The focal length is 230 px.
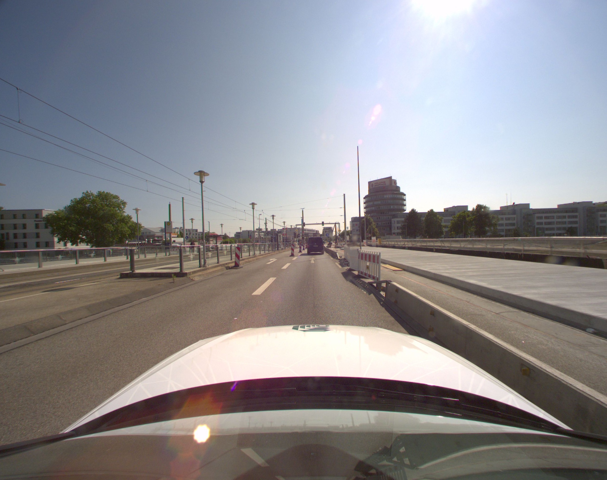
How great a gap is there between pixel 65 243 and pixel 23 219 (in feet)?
40.2

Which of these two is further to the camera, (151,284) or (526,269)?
(526,269)

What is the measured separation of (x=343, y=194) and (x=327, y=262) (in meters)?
28.0

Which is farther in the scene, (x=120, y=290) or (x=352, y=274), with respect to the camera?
(x=352, y=274)

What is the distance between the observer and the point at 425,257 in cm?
1493

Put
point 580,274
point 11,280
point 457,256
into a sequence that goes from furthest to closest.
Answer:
point 457,256 → point 11,280 → point 580,274

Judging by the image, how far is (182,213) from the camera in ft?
130

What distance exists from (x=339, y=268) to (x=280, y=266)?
148 inches

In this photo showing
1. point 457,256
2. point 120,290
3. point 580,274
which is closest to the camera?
point 120,290

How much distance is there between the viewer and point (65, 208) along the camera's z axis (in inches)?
2592

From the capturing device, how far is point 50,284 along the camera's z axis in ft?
26.4

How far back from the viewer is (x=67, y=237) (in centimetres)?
6369

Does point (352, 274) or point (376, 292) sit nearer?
point (376, 292)

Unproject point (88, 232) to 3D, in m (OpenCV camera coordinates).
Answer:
(-71.40, -1.93, 73.85)

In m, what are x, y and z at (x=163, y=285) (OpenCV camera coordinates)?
(-4.64, 1.48, 7.32)

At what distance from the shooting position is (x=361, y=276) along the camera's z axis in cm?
913

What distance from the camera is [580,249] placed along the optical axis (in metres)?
9.15

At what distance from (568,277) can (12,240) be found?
388 feet

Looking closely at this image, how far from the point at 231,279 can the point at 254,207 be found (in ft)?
38.7

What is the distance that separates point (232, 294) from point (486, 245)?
602 inches

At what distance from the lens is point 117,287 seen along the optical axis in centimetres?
707

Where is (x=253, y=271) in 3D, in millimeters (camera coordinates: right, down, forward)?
(-2722, 1640, 11436)

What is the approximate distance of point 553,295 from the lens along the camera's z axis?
5.00 m
